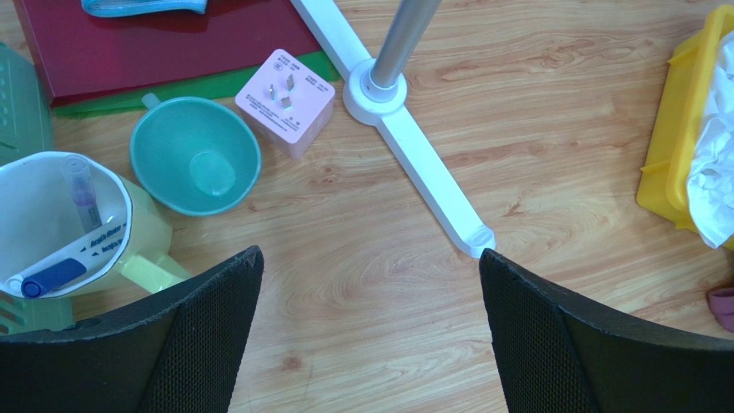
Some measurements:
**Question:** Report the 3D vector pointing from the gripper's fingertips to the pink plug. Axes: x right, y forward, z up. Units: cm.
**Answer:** (-6.7, 13.6, 10.2)

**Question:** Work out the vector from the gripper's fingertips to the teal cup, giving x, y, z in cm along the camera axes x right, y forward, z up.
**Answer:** (-15.4, 17.4, 7.3)

